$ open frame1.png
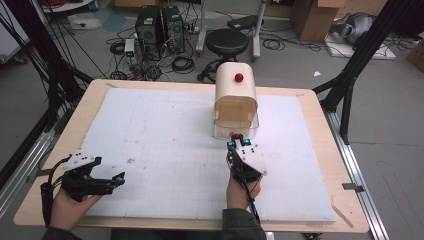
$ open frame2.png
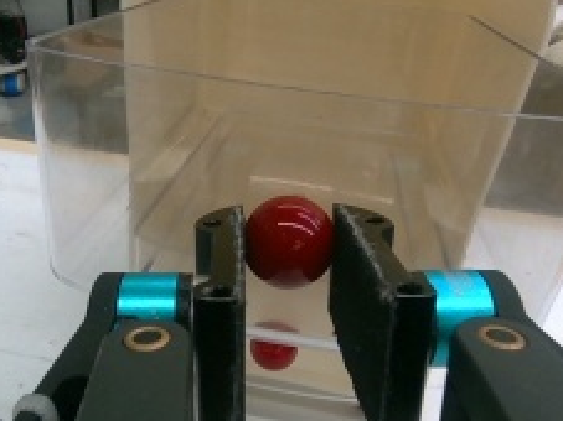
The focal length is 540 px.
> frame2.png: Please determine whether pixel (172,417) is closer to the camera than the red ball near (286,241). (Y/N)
Y
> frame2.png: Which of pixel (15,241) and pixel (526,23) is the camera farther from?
pixel (15,241)
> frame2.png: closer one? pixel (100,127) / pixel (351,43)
pixel (100,127)
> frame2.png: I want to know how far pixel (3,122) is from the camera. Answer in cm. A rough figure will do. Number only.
210
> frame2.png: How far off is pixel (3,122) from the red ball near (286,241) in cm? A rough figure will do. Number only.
232
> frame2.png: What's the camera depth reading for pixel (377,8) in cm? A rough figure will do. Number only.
28
